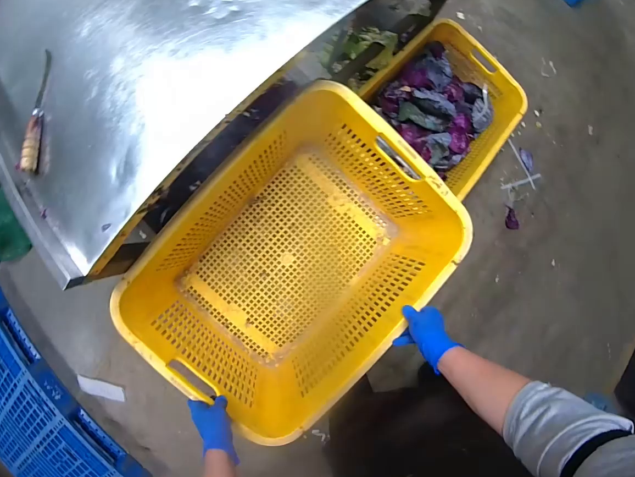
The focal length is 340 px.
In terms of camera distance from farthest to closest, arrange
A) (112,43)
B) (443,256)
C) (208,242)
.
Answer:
(208,242), (443,256), (112,43)

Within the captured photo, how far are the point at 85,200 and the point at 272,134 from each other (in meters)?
0.36

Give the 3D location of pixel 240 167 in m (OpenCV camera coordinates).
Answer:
(-0.139, -0.125, 0.589)

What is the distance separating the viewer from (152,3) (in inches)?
14.95

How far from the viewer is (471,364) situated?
0.41 metres

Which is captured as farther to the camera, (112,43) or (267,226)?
(267,226)

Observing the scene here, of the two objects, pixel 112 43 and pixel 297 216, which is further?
pixel 297 216

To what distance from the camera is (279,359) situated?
0.87 metres

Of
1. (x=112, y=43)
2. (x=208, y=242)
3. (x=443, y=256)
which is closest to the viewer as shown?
(x=112, y=43)

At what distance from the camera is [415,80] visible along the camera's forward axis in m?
1.15

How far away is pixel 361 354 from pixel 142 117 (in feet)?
1.79

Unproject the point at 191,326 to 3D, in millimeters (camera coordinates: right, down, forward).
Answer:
(-298, 211, 749)

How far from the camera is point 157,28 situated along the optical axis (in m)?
0.38

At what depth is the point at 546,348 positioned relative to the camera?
149.3 centimetres

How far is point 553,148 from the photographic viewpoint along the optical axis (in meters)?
1.49

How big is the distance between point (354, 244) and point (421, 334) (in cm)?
39.8

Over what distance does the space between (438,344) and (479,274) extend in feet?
3.36

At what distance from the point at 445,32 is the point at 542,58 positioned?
1.01m

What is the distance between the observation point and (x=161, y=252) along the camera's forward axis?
55.8 cm

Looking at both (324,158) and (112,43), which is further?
(324,158)

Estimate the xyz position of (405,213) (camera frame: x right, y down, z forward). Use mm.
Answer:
(210, -59, 794)

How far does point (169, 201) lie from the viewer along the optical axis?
0.78 meters

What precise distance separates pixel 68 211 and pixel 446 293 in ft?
4.48
